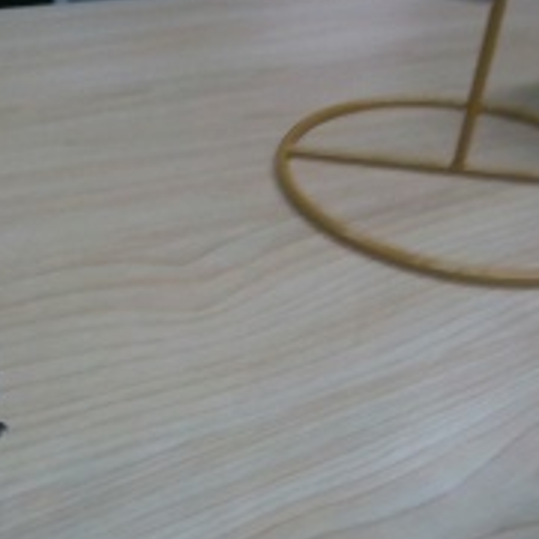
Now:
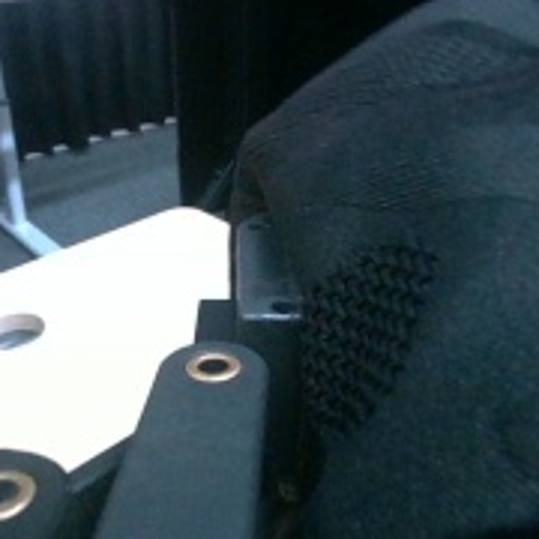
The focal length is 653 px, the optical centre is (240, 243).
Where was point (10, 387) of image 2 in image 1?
hidden
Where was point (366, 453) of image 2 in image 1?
out of view
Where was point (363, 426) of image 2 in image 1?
out of view
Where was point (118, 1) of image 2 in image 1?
out of view
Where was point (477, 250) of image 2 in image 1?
out of view
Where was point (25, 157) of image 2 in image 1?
hidden
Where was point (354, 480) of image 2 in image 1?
out of view
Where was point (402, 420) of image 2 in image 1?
out of view
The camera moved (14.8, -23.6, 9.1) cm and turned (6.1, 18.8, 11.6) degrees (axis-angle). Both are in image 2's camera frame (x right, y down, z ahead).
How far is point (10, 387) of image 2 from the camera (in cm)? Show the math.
Same point in image 1: hidden, so can't triangulate
Estimated depth ~ 44.9 cm
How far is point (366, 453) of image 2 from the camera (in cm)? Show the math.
Same point in image 1: out of view, so can't triangulate
Estimated depth ~ 7.0 cm
